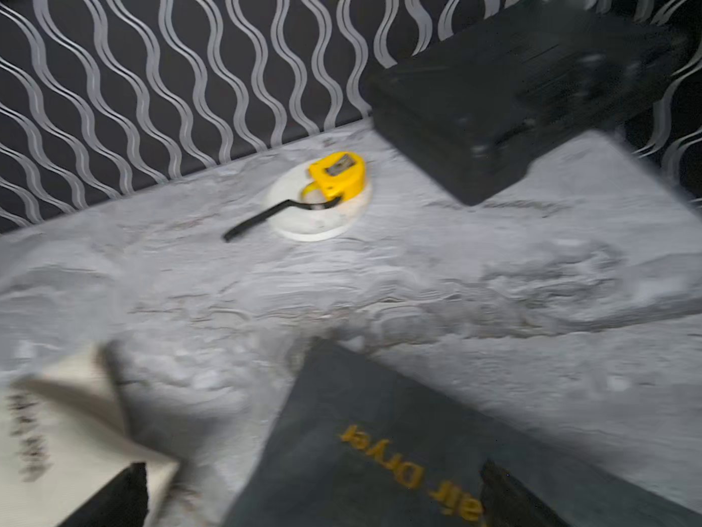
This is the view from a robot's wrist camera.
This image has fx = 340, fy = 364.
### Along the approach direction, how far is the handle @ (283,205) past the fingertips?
0.330 m along the approach axis.

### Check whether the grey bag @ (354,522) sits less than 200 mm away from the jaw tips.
yes

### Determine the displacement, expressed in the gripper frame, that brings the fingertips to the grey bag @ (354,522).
You'd move 0.017 m right, 0.075 m down and 0.037 m forward.

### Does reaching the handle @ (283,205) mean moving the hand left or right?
Left, as far as I can tell.

